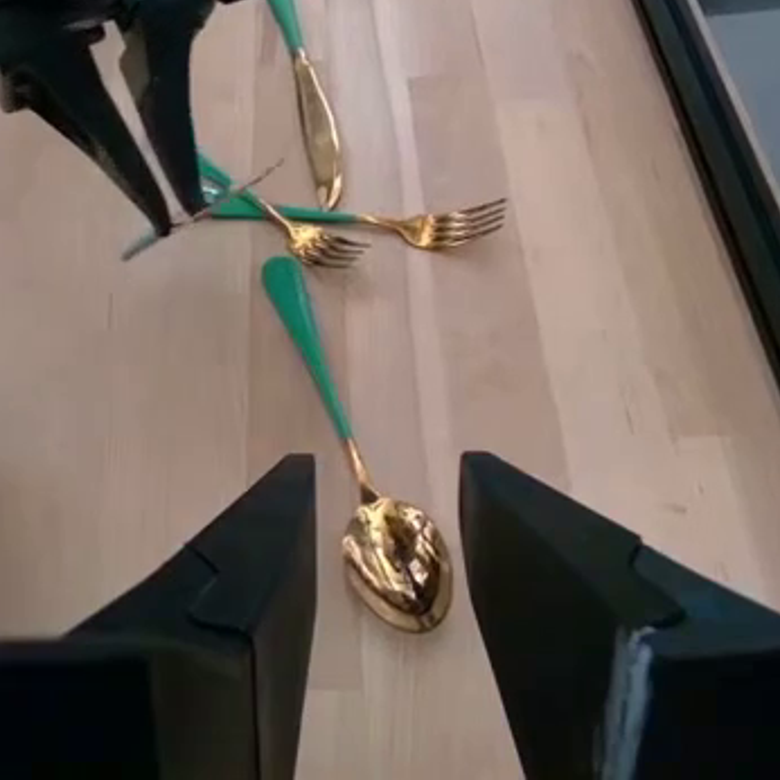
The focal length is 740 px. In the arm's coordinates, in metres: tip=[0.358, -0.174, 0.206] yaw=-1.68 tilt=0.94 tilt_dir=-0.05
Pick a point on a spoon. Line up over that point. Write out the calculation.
Spoon: pixel (393, 560)
Going straight down, the gripper lands at: (390, 708)
Error right in the picture: about 0.003 m
Error up in the picture: about 0.052 m
Picture right, in the arm's axes = (cos(yaw), sin(yaw)) = (cos(-1.68), sin(-1.68)) = (-0.109, -0.994)
Picture up, in the arm's axes = (-sin(yaw), cos(yaw)) = (0.994, -0.109)
Move = error right * picture right + error up * picture up = 0.003 * (-0.109, -0.994) + 0.052 * (0.994, -0.109) = (0.051, -0.009) m
New position = tip + move = (0.358, -0.174) + (0.051, -0.009) = (0.409, -0.183) m
Distance to move = sqrt(0.051^2 + (-0.009)^2) = 0.052 m
Lined up before moving (within 0.02 m)? 0.052 >= 0.02, so no
